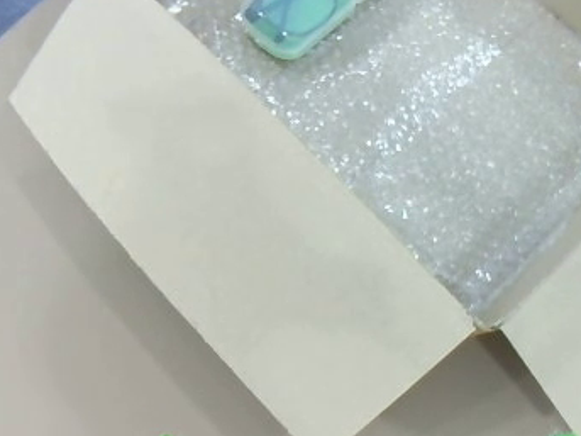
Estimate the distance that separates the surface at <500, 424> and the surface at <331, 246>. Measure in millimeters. 185
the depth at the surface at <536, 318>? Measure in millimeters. 305
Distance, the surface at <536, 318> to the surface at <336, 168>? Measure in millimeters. 178
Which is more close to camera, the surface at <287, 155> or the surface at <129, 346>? surface at <287, 155>
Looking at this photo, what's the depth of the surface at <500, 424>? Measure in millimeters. 391
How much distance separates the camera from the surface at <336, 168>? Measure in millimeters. 425
